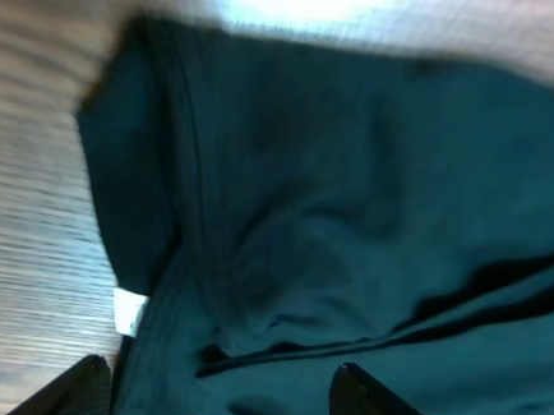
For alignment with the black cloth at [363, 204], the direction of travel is right.
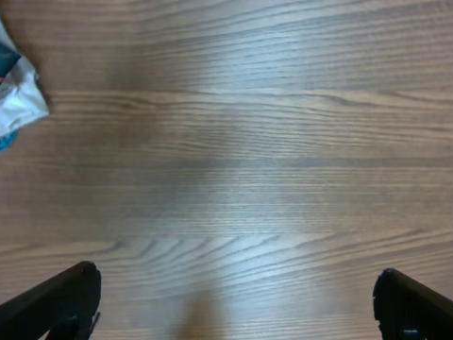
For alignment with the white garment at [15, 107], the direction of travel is left.
